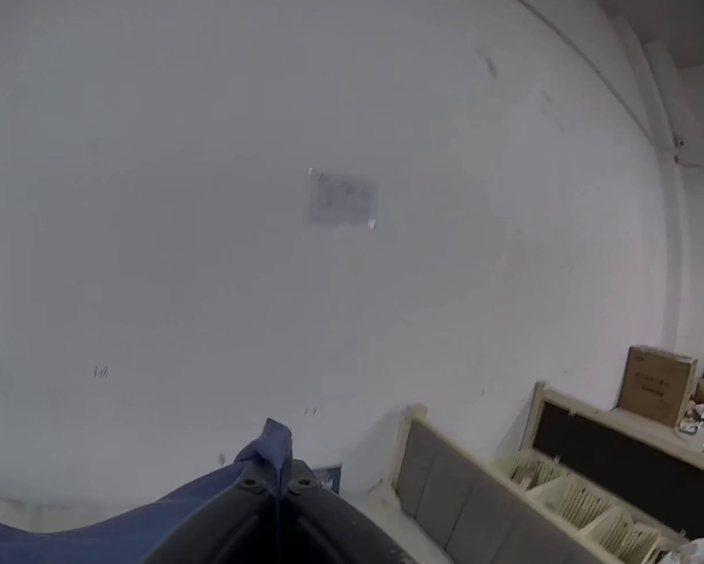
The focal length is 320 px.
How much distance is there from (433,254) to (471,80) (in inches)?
31.88

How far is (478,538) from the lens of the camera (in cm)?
57.5

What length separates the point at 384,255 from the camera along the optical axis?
998 mm

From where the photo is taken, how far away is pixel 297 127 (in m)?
0.871

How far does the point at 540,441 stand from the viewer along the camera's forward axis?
1.321 metres

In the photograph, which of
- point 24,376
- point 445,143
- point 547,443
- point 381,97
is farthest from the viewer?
point 547,443

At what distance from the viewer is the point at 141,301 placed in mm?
704

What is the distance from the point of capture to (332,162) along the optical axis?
0.918 meters

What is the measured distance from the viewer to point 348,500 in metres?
0.911

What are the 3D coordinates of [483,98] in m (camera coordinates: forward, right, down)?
(1.200, 0.589, -0.779)

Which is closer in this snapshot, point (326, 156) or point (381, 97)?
point (326, 156)

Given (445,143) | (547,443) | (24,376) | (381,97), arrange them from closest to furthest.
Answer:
(24,376) < (381,97) < (445,143) < (547,443)

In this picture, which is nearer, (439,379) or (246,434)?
(246,434)

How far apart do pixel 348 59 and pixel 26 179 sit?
1045 mm

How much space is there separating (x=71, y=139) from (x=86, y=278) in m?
0.402

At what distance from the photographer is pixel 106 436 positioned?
64.8cm

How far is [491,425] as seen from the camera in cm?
127.0

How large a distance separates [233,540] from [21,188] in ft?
3.378

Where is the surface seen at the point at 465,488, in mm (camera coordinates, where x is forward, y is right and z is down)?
(673, 309, 491)

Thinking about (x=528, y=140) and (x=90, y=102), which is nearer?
(x=90, y=102)

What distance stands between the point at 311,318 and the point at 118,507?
0.864 m

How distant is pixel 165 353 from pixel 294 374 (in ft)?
1.206

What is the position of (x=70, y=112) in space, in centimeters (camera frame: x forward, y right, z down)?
(58.4, -73.4, -51.5)
